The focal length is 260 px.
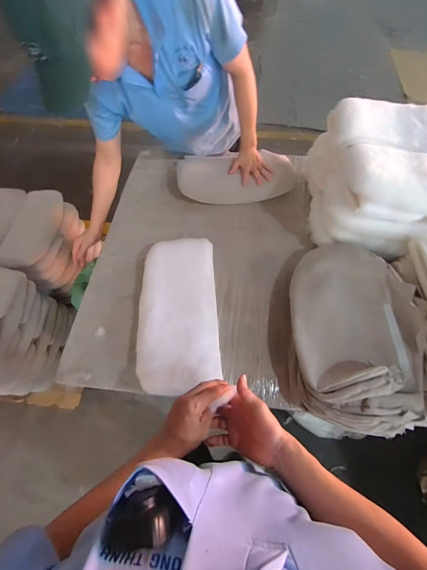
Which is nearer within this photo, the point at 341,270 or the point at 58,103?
the point at 58,103

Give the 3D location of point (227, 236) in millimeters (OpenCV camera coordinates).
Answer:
(48, -171, 930)

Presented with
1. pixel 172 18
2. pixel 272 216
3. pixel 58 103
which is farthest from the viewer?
pixel 272 216

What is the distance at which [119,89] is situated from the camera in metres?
0.732

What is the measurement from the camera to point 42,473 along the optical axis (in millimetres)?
1314

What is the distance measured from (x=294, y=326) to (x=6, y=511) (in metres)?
1.660

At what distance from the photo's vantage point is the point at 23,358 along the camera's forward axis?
1.074 metres

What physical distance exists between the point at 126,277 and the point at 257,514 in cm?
72.5

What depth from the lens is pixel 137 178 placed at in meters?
1.115

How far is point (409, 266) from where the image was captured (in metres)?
0.754

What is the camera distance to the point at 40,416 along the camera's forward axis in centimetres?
137.4

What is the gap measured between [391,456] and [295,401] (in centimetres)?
117.8

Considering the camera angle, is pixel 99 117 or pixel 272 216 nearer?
pixel 99 117

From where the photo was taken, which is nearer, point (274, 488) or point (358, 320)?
point (274, 488)

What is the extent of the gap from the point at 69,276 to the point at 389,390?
1.378m

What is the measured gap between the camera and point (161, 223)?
3.208ft

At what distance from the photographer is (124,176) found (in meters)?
1.238

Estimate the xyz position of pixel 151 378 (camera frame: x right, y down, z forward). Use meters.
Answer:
(-0.156, 0.235, 0.655)

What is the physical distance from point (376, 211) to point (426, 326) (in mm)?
327

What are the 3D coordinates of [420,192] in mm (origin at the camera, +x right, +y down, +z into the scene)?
(528, -237, 690)

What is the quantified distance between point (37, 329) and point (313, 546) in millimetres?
1247

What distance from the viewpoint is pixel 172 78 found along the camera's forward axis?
712 mm

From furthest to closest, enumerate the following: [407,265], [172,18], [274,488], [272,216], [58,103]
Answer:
[272,216] > [407,265] > [172,18] > [58,103] > [274,488]
